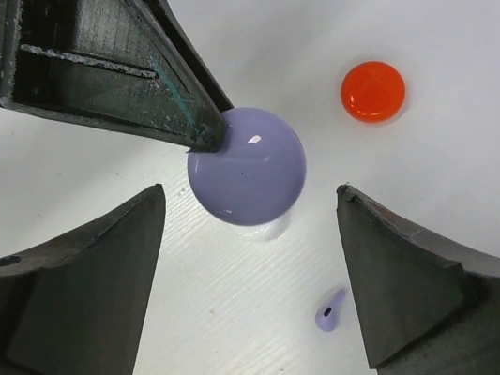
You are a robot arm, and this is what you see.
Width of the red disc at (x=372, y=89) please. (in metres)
approx. 0.048 metres
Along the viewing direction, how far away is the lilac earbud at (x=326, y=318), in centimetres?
approx. 27.0 centimetres
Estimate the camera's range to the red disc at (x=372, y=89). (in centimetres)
approx. 28.5 centimetres
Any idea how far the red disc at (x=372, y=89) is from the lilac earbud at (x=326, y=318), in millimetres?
approx. 177 millimetres
